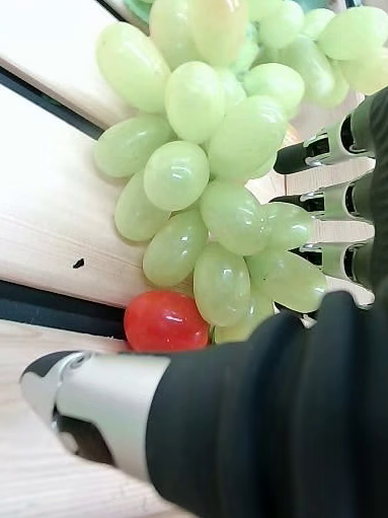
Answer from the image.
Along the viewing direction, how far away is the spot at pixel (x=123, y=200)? ~13.1 cm
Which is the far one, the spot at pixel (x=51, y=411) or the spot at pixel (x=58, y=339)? the spot at pixel (x=58, y=339)
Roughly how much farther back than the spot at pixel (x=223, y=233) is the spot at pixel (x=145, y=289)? ~2.2 cm
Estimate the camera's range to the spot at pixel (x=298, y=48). ~16.6 cm
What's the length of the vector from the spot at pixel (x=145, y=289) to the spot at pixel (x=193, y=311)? ~2.6 cm
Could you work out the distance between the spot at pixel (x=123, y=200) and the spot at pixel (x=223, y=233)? ~4.5 cm
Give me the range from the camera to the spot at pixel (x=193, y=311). ~13.0 cm
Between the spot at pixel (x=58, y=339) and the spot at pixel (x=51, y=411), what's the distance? ~4.0 cm
